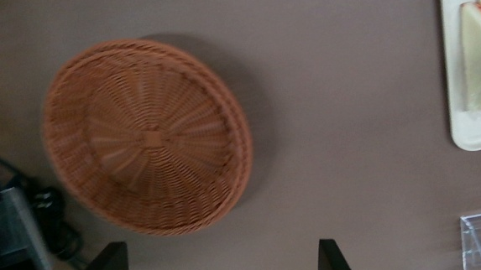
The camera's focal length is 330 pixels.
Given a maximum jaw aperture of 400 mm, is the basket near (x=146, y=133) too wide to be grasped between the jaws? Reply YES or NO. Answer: NO
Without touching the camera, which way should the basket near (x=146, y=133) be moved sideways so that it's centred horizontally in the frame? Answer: Right
